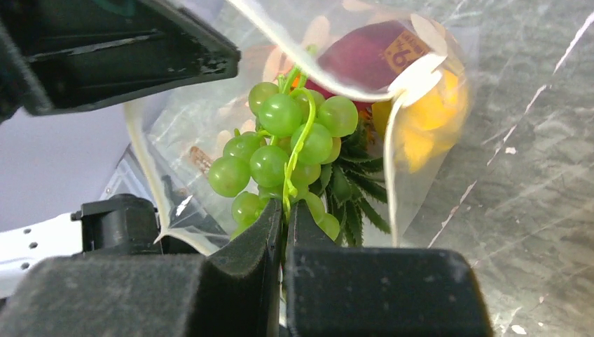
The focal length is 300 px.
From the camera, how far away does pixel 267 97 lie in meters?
0.143

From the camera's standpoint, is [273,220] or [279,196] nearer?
[273,220]

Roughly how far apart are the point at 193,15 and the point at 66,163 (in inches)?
21.41

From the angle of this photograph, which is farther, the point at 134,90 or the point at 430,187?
the point at 430,187

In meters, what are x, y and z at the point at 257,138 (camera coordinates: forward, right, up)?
(0.147, -0.022, 0.014)

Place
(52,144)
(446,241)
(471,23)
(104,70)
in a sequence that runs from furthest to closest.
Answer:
(52,144)
(471,23)
(446,241)
(104,70)

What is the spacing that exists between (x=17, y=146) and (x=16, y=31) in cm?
50.2

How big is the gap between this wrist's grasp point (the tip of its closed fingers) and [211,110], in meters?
0.384

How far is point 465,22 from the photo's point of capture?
30.8 centimetres

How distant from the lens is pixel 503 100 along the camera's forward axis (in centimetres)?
27.2

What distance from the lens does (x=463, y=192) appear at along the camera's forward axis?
27.2cm

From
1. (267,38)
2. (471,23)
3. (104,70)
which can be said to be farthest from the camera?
(267,38)

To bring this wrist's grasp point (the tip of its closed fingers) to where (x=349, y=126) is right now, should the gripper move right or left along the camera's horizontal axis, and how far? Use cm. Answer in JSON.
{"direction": "right", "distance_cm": 2.7}

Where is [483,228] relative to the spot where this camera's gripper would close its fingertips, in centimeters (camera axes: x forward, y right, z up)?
(10.7, 16.0, -3.3)

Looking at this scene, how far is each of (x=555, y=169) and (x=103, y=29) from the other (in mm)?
312

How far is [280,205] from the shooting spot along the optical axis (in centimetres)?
13.0

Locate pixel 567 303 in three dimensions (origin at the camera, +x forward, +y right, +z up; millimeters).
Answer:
(218, 192, -99)

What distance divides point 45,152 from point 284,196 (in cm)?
56.0

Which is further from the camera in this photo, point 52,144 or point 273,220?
point 52,144

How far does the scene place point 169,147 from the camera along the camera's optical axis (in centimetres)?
52.5

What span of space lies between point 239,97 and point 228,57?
32.7 cm

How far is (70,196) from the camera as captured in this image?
56.2 cm

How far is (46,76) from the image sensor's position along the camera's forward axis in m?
0.115

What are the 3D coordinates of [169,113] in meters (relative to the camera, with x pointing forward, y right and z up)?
(0.552, -0.242, 0.098)

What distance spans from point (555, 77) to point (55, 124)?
662mm

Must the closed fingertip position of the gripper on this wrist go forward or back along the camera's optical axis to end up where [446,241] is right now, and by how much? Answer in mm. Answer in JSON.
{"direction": "forward", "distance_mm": 120}

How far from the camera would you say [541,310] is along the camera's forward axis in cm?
22.5
